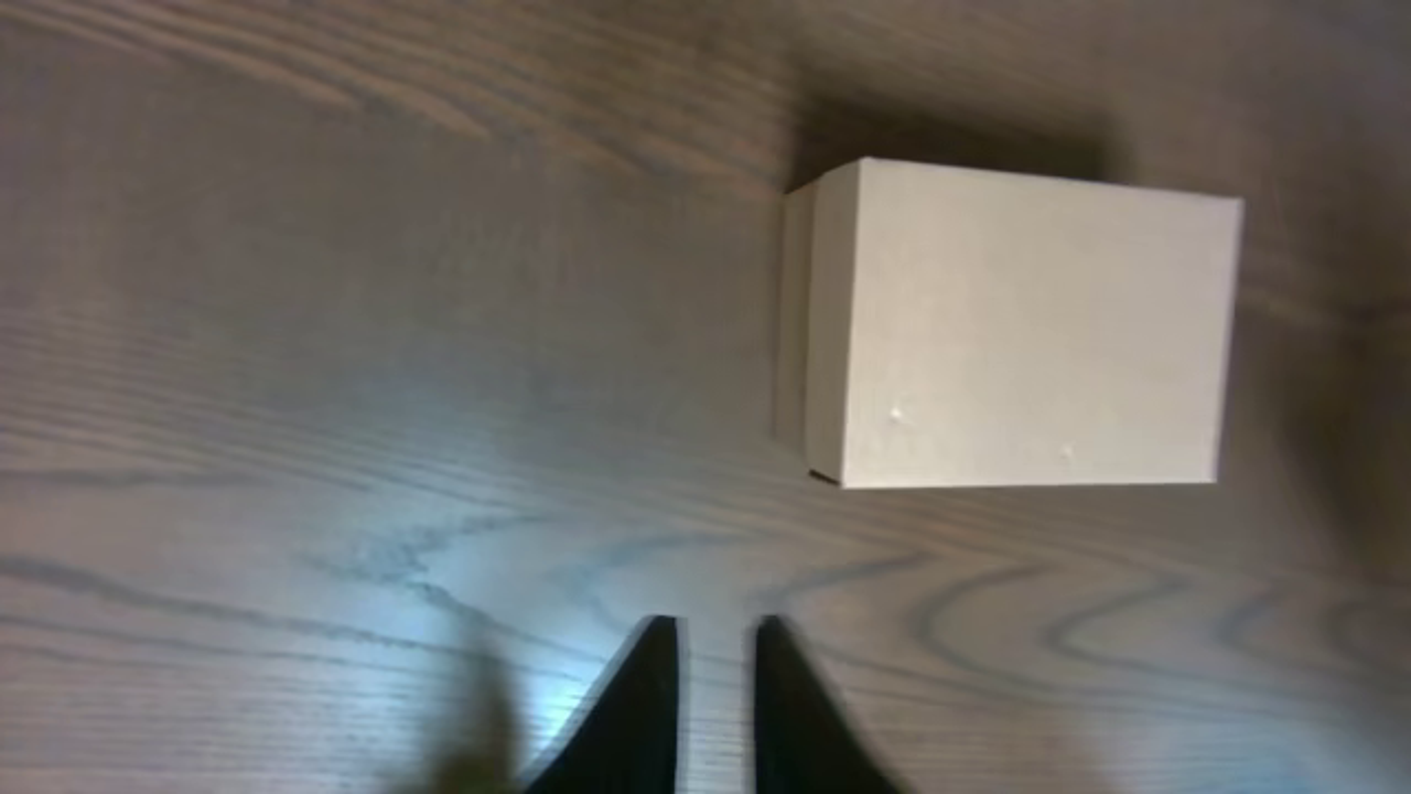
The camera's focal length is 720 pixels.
Width-wise, the box comes in at 13.3 centimetres.
Physically, the box is about 21.2 centimetres in length.
